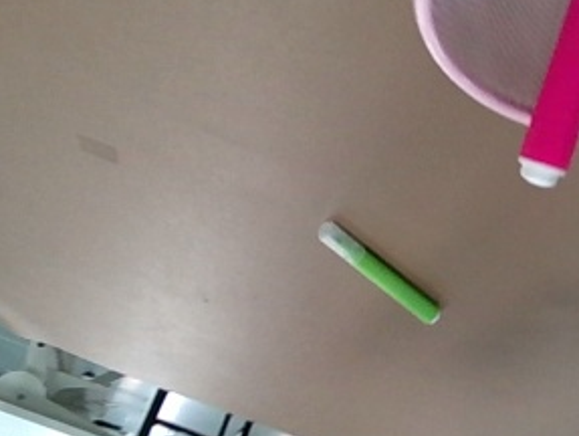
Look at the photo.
[request] Which is more close to camera, pixel x=551, y=279 or pixel x=103, y=297? Tell me briefly.
[reply] Of pixel x=551, y=279 and pixel x=103, y=297, the camera is closer to pixel x=551, y=279.
[request] What's the depth to pixel x=9, y=101 (centimetres)? Tell me briefly.
[reply] From the viewpoint of this photo, pixel x=9, y=101 is 58.4 centimetres away.
[request] Which is further into the scene, pixel x=297, y=277 or pixel x=230, y=23? Tell me briefly.
[reply] Comparing how far pixel x=297, y=277 and pixel x=230, y=23 are from the camera, the farther is pixel x=297, y=277.
[request] Pixel x=73, y=342 — depth (centimetres)? Tell me briefly.
[reply] The range from the camera to pixel x=73, y=342 is 116.9 centimetres.
